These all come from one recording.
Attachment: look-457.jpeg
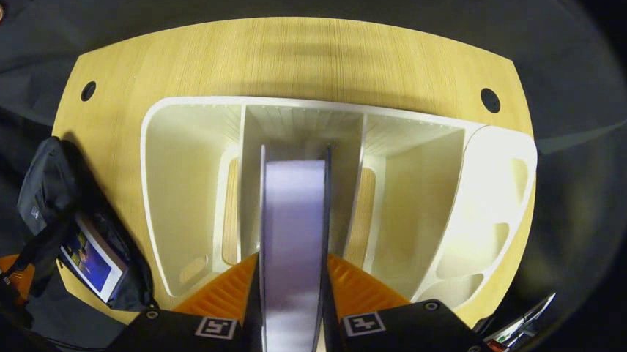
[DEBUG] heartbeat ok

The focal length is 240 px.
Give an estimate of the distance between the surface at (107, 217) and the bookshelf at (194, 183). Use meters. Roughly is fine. 0.24 m
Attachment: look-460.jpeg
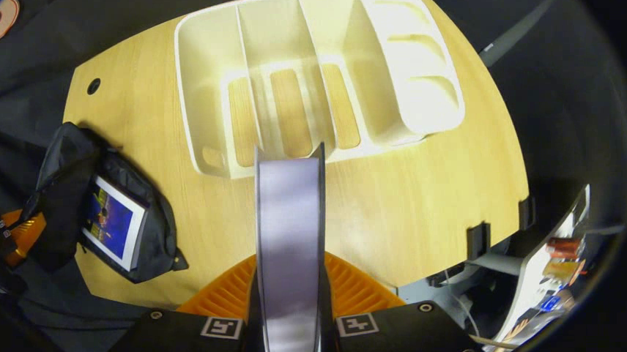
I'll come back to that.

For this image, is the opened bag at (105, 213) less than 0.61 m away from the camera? yep
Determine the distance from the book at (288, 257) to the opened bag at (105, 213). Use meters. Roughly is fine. 0.43 m
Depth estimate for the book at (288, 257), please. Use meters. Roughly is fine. 0.11 m
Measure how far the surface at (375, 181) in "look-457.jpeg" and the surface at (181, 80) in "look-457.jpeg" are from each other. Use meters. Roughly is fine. 0.36 m
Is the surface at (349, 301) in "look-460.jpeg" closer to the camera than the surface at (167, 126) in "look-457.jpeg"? yep
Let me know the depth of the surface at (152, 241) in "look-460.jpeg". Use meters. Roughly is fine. 0.33 m
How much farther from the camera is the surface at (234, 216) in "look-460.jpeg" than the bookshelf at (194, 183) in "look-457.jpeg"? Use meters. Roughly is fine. 0.13 m
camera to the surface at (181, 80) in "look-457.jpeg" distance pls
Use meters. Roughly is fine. 0.32 m
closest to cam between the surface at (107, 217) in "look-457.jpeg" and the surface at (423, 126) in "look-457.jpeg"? the surface at (423, 126) in "look-457.jpeg"
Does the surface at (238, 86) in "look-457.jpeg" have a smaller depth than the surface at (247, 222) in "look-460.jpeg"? yep
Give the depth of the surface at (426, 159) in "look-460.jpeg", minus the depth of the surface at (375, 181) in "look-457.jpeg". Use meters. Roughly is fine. 0.06 m
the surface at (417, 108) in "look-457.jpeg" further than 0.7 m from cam nope
